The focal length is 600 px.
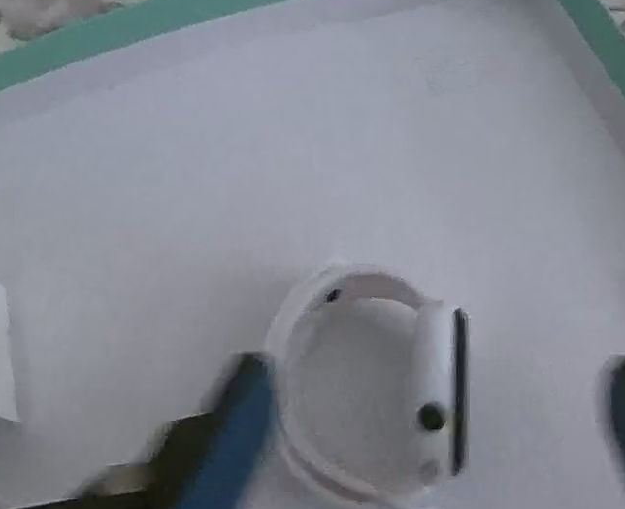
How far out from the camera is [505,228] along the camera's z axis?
165mm

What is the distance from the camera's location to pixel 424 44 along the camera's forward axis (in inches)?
7.64

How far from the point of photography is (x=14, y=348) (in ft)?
0.542

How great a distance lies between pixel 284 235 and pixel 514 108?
0.277 feet

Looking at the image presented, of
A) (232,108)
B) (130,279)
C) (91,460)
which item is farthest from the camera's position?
(232,108)

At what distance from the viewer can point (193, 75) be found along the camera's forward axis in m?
0.197

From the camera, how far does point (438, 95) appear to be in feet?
0.608

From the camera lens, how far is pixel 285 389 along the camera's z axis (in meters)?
0.135

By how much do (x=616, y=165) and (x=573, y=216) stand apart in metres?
0.025

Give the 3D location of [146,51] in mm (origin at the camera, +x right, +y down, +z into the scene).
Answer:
(-59, -67, 191)

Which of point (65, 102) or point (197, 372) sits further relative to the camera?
point (65, 102)

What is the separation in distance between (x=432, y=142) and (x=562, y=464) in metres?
0.102

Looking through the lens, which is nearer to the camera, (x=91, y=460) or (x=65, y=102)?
(x=91, y=460)

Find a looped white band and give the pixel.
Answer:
[386, 392]

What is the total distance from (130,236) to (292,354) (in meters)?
0.067

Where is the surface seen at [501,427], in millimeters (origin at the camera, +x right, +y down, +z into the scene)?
(46, 45, 142)

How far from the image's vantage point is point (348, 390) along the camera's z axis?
15.1 centimetres

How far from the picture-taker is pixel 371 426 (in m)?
0.147
